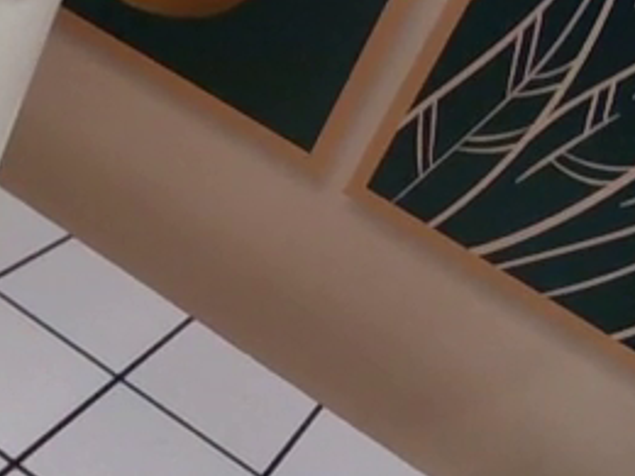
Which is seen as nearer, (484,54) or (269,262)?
(484,54)

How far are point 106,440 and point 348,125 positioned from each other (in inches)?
9.95

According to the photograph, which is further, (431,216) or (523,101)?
(431,216)

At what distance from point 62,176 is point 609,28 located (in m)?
0.38

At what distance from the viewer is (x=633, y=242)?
1.927 ft

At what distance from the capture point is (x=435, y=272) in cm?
63.2

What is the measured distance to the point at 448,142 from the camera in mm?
606

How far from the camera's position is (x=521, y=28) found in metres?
0.57

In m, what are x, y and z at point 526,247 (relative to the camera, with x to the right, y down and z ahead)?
(0.125, 0.007, 0.609)

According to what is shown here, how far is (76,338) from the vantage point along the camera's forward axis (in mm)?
552

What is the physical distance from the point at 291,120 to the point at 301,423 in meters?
0.19

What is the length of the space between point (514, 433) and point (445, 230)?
0.14 m

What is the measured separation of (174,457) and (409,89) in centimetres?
26.1

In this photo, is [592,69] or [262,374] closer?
[592,69]

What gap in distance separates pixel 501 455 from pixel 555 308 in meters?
0.11

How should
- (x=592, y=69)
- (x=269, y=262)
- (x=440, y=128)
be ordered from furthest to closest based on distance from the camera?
1. (x=269, y=262)
2. (x=440, y=128)
3. (x=592, y=69)

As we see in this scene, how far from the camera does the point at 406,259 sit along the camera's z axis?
635mm

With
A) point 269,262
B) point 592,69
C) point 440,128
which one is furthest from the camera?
point 269,262

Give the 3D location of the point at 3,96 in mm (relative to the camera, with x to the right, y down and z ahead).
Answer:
(-122, -55, 373)

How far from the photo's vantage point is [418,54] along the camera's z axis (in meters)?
0.60

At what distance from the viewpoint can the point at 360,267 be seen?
25.51 inches

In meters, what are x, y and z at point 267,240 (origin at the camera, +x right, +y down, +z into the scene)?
(-0.035, 0.002, 0.665)

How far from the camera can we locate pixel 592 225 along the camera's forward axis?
59.2 cm
